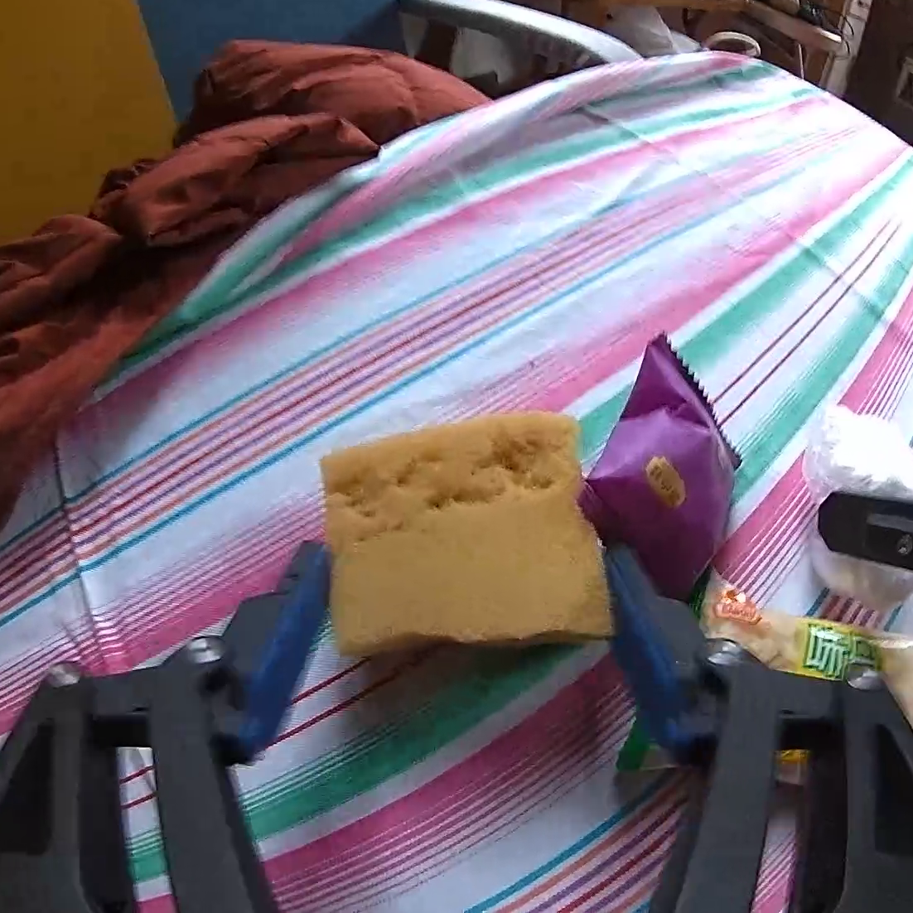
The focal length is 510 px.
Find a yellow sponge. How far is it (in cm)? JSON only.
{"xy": [465, 524], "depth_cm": 11.7}
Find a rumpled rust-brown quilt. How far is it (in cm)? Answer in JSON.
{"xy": [50, 301], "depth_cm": 16.0}
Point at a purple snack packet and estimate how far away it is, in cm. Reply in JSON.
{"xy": [664, 491], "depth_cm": 11.6}
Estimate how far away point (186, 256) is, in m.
0.187
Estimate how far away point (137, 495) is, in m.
0.152
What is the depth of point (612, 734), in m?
0.113
